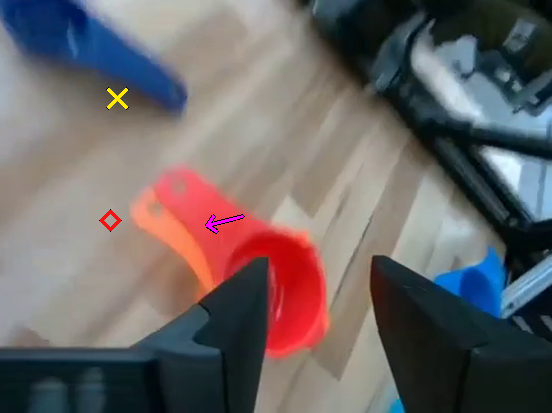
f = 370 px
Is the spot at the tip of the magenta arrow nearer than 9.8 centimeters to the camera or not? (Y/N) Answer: N.
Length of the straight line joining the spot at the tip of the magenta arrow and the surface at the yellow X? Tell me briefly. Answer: About 12.8 centimeters apart.
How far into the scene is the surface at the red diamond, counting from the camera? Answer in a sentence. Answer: It's roughly 25.8 centimeters from the lens.
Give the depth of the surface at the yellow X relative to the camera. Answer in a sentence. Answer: That's 28.4 centimeters.
